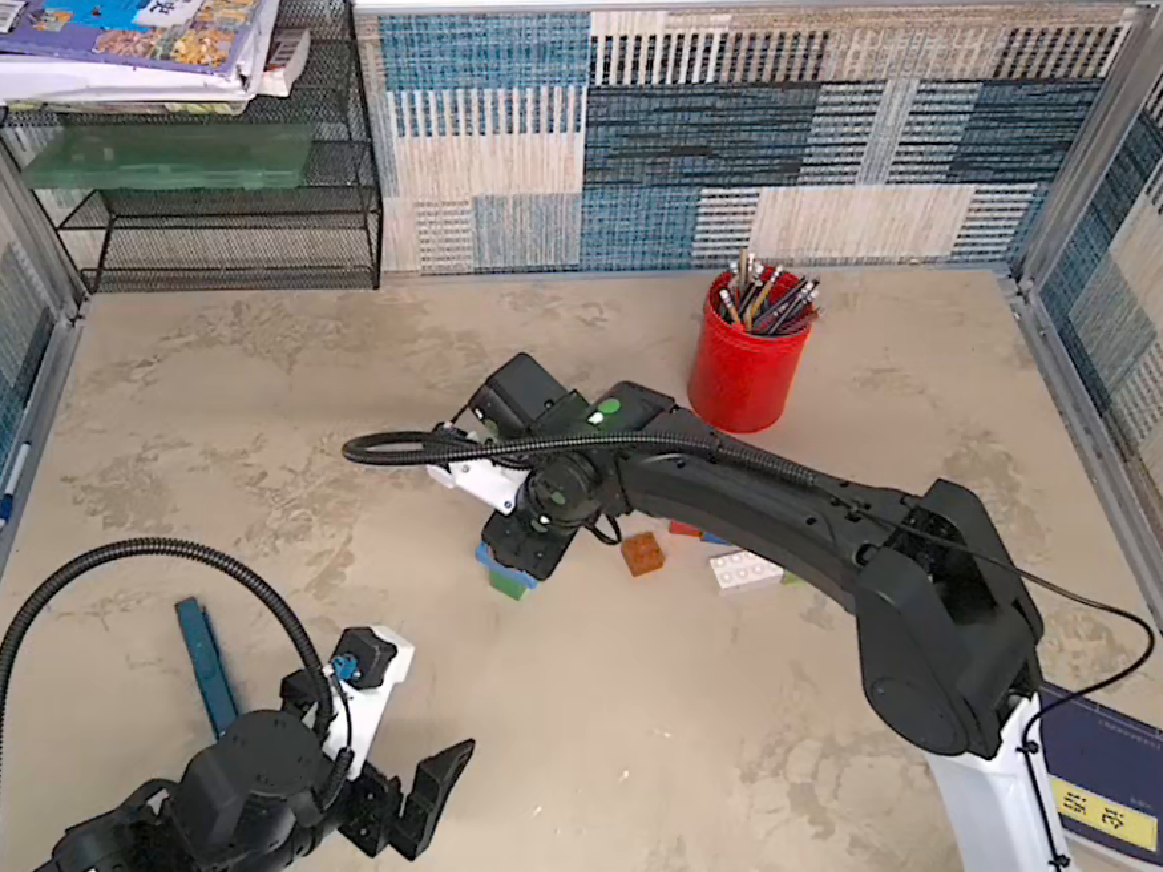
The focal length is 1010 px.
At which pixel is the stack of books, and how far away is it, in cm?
(80, 15), 81.0 cm
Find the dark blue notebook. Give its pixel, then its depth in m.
(1117, 782), 0.847 m
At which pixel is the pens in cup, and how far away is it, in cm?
(767, 299), 104.0 cm
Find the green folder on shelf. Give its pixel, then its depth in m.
(56, 156), 1.027 m
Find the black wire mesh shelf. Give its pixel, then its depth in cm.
(270, 188), 96.1 cm
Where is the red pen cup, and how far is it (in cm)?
(755, 325), 104.2 cm
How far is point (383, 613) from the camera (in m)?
0.960
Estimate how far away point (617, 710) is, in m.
0.897
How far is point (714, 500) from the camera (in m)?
0.613
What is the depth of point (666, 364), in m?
1.151
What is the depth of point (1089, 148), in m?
1.104
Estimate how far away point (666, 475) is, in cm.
63.6
